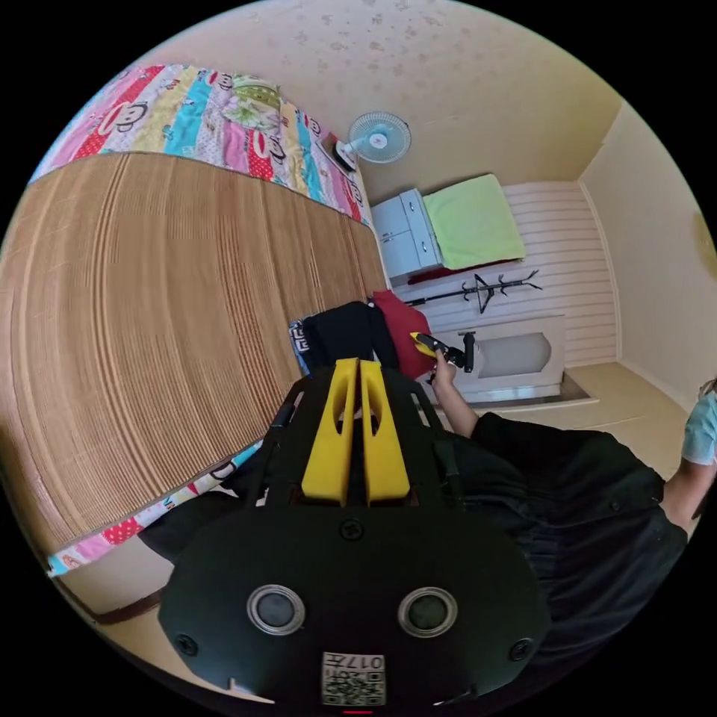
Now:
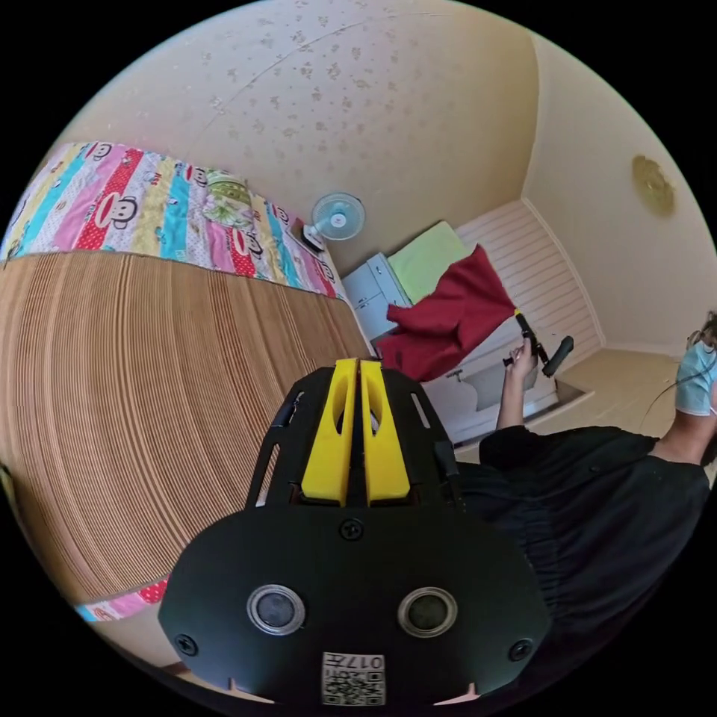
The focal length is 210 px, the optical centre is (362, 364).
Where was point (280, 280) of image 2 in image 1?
[301, 189]
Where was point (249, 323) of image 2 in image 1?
[256, 229]
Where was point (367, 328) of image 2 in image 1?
[389, 264]
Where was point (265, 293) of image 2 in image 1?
[281, 200]
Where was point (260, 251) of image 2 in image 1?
[282, 156]
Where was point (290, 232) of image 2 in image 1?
[320, 145]
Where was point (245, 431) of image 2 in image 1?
[233, 350]
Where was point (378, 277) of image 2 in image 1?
[409, 213]
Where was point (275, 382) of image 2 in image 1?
[278, 300]
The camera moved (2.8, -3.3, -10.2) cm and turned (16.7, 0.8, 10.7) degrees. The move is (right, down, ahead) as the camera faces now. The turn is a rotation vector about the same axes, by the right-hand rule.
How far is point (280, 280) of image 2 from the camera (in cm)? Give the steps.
Match in image 1: (301, 189)
Lens distortion: too large to triangulate
Depth ≈ 102.6 cm
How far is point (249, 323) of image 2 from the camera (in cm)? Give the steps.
Match in image 1: (256, 229)
Lens distortion: too large to triangulate
Depth ≈ 74.3 cm
